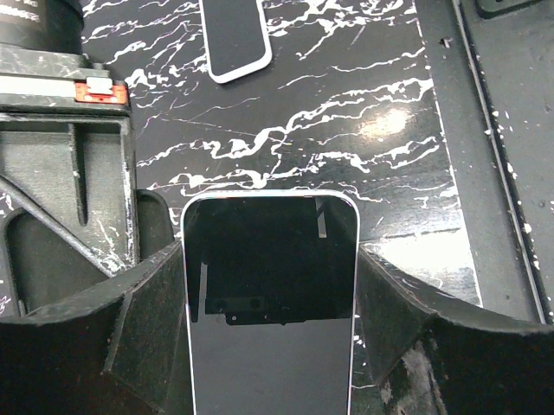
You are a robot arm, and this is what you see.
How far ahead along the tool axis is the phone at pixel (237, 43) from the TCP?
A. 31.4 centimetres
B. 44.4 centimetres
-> A.
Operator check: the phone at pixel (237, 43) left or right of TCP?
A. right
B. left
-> B.
